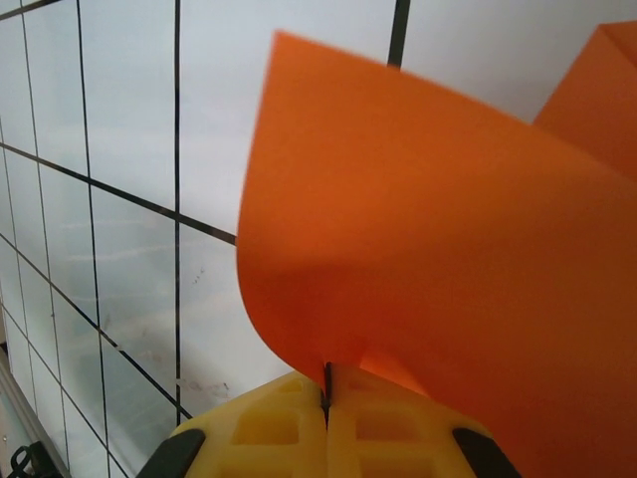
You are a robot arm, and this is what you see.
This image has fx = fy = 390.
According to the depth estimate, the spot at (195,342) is 0.179 m from the camera.
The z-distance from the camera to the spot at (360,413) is 0.070 m.
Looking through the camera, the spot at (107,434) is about 0.284 m away.
